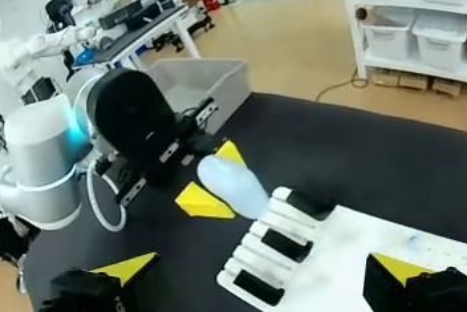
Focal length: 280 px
Toward the board at (342, 295): must the case at (230, 186) shift left or right in the frame?
=> right
Please say whether the case at (230, 186) is too wide for gripper fingers that open to 40 millimetres.
=> no
If the robot picked up the case at (230, 186) and carried it to the board at (342, 295), would that object end up farther from the camera or closer to it than where it started?
=> farther
Direction in the image for moving the case at (230, 186) to the board at (342, 295)? Answer up or down.
=> down
